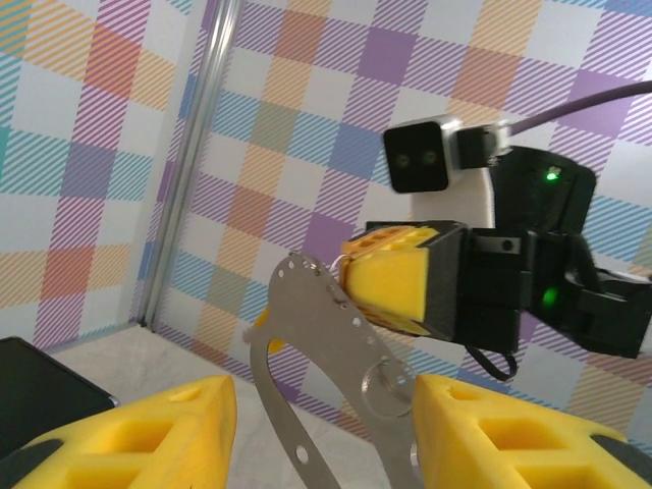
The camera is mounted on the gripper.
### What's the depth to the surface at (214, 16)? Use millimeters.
782 mm

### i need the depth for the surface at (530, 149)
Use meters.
0.273 m

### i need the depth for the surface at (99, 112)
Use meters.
0.630 m

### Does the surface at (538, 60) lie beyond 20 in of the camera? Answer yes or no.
Yes

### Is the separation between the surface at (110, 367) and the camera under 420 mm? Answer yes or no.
No

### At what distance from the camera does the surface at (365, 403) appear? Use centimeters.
17.1 cm

